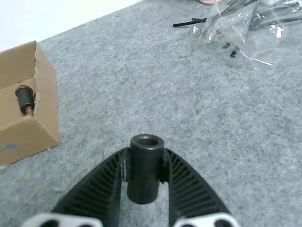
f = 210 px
Prompt: What gripper opening do I need for the upright black sleeve at (x=145, y=165) in inches?
Response: 0.9

Prompt: How far away from the viewer does the upright black sleeve at (x=145, y=165) sit in inches?
Response: 4.9

